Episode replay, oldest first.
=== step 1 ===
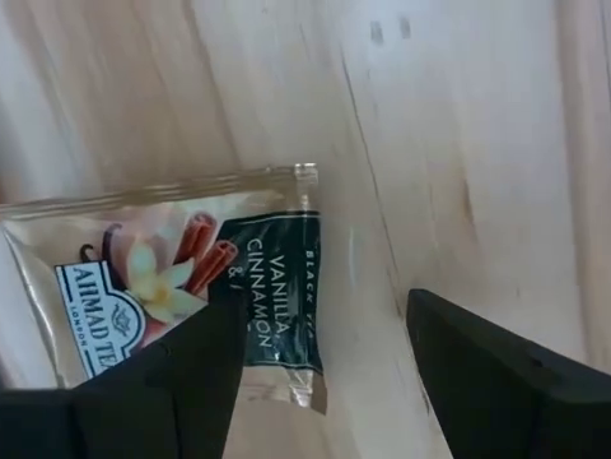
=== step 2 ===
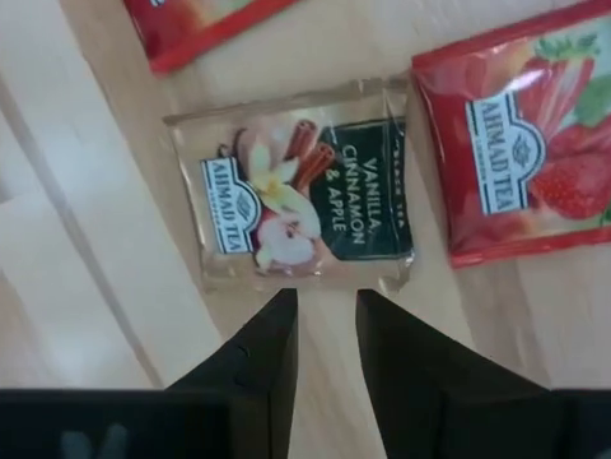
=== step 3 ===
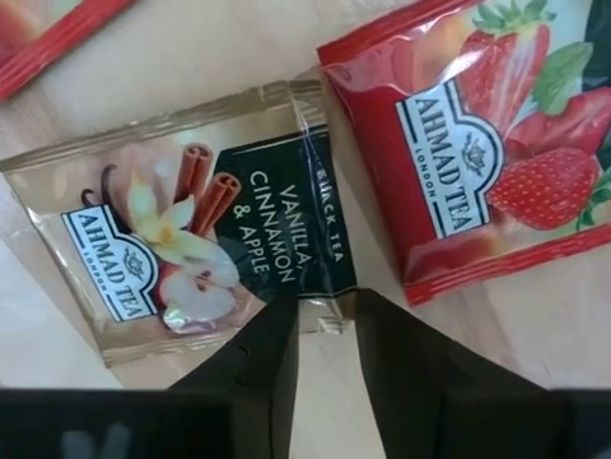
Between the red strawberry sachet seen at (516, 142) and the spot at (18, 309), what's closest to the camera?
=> red strawberry sachet seen at (516, 142)
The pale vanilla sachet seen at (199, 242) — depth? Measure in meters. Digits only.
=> 0.101
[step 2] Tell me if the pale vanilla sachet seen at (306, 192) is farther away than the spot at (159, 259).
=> nope
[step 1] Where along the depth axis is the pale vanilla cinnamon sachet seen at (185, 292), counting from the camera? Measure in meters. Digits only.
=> 0.106
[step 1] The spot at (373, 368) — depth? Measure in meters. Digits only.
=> 0.118
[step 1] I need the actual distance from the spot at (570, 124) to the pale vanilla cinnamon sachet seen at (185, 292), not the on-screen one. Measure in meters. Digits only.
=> 0.103
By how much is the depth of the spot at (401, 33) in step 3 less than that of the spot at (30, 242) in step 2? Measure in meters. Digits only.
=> 0.086
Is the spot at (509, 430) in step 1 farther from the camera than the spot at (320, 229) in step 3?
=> nope
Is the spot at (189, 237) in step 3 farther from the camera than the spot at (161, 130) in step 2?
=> nope
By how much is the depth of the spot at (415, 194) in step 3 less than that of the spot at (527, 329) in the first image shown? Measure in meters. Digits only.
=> 0.022
